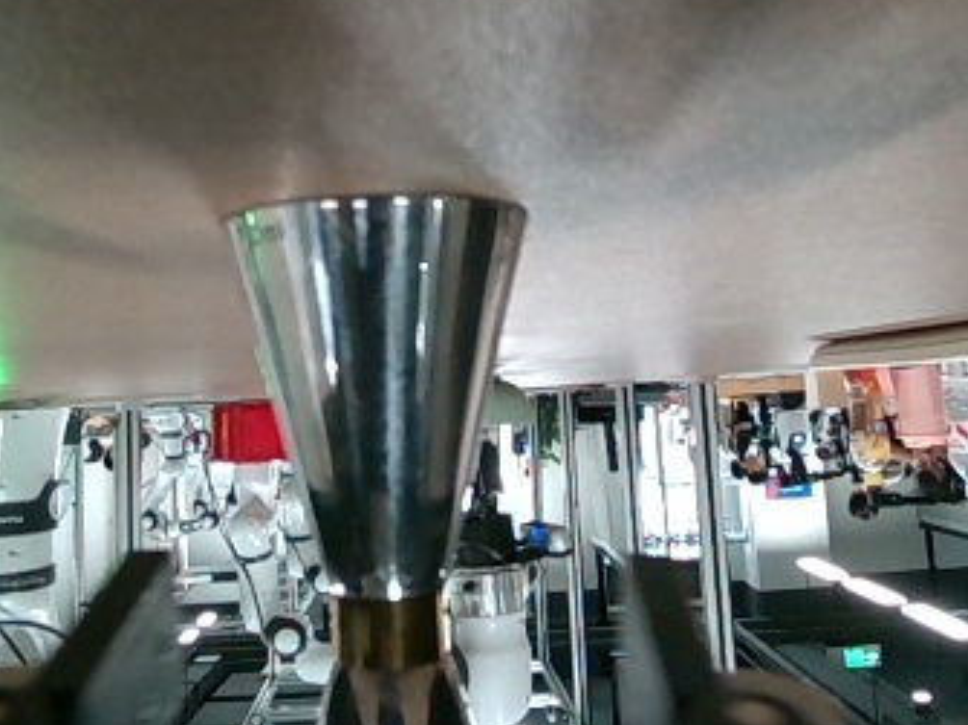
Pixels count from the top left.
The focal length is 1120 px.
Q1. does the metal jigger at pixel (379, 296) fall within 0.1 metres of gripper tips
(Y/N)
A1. Y

